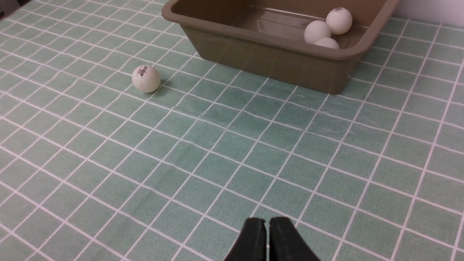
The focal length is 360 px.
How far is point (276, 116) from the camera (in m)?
0.498
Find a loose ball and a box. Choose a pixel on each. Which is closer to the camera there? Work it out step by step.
Loose ball: pixel (146, 79), depth ≈ 54.7 cm
Box: pixel (270, 44), depth ≈ 45.7 cm
Comparison: 45.7 < 54.7
Closer to the camera: box
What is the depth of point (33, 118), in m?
0.572
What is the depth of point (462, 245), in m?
0.351
